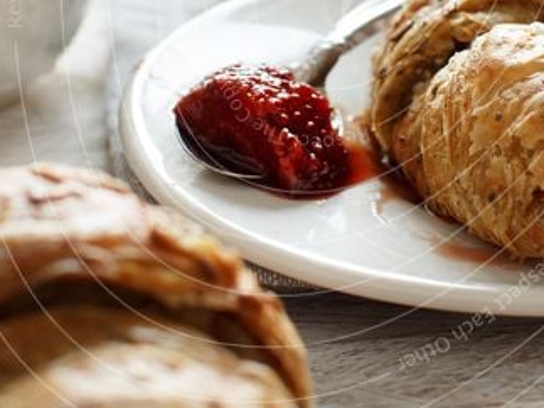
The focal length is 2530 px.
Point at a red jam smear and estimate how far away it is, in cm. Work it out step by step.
Pixel: (270, 130)
Edges: (184, 95), (369, 172)
Apparent size = √((369 − 184)² + (172 − 95)²) = 200 px
True size ≈ 4.3 cm
Depth = focal length × true size ÷ apparent size = 2530 × 4.3 ÷ 200 = 54.4 cm
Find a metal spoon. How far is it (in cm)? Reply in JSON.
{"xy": [349, 37], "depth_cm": 59.3}
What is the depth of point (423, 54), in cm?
55.6
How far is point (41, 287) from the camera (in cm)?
45.2
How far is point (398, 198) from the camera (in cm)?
54.4
